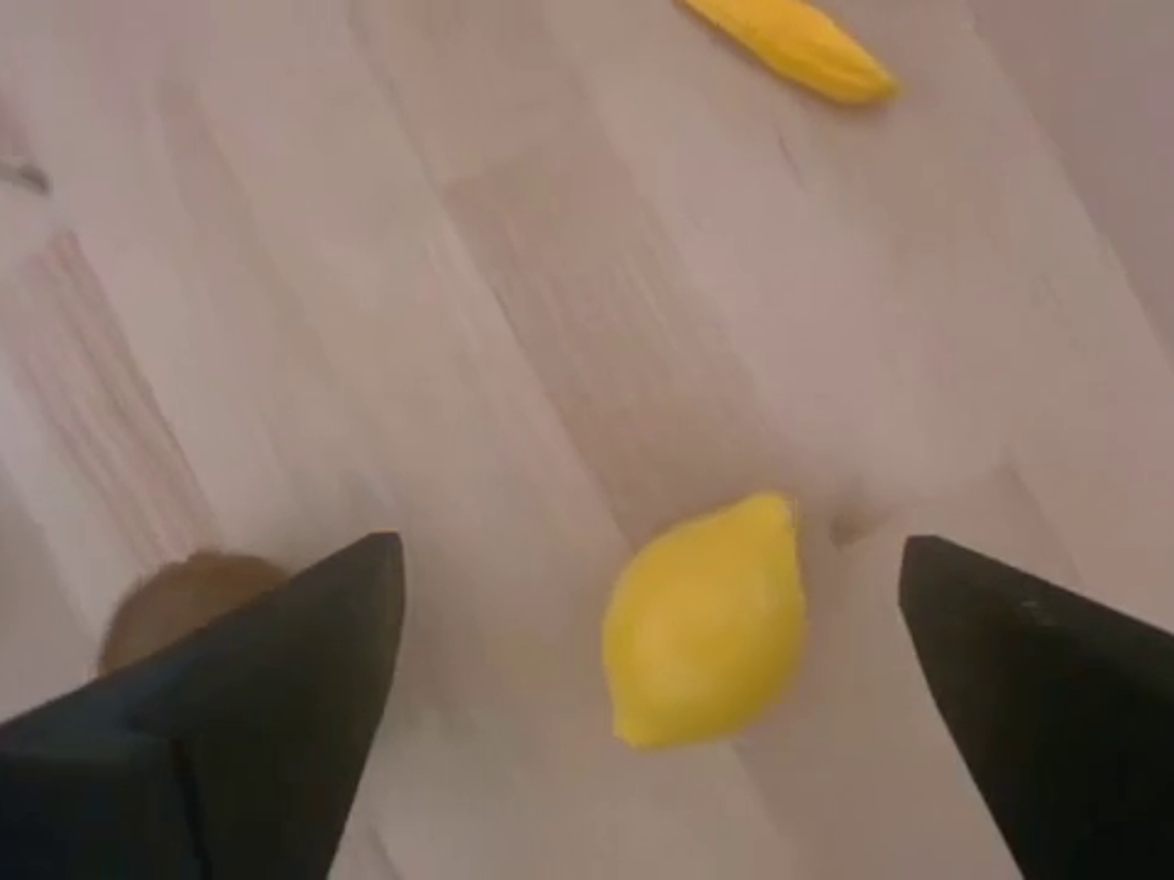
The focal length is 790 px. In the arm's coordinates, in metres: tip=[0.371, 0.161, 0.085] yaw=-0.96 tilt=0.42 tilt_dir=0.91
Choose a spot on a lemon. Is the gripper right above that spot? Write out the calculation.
Lemon: at (708, 619)
Going straight down, the gripper lands at: (683, 525)
Gap right in the image: about 0.005 m
Gap up in the image: about -0.018 m
Image right, in the arm's axes = (cos(yaw), sin(yaw)) = (cos(-0.96), sin(-0.96)) = (0.574, -0.819)
Image up, in the arm's axes = (-sin(yaw), cos(yaw)) = (0.819, 0.574)
Move = gap right * image right + gap up * image up = 0.005 * (0.574, -0.819) + (-0.018) * (0.819, 0.574) = (-0.012, -0.014) m
Goal = tip + move = (0.371, 0.161) + (-0.012, -0.014) = (0.359, 0.147) m
Distance to move = sqrt((-0.012)^2 + (-0.014)^2) = 0.018 m
Lined up (within 0.02 m)? 0.018 < 0.02, so yes
